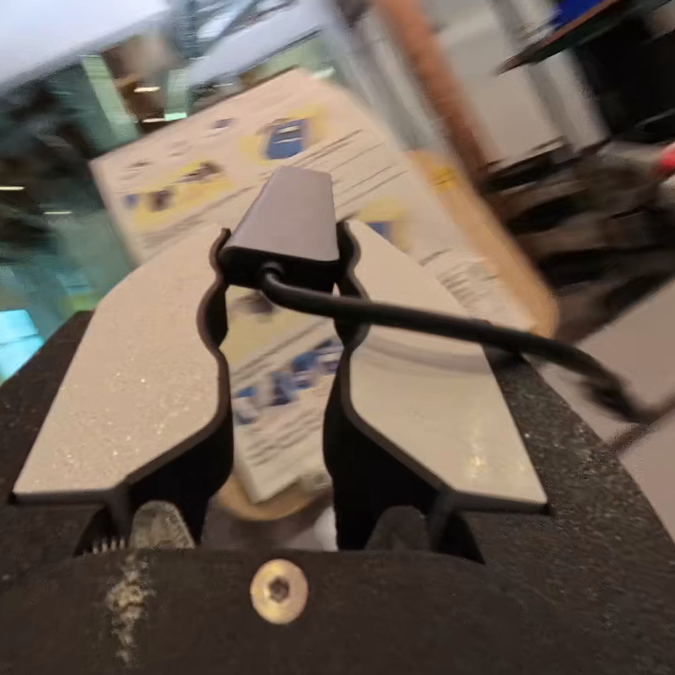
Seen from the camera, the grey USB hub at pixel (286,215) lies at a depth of 12.7 cm.
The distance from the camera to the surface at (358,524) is 46.2 cm.
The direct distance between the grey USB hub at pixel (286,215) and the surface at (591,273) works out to 286.9 cm.
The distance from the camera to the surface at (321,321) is 43.3 cm.
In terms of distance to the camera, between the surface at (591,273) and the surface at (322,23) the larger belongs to the surface at (322,23).
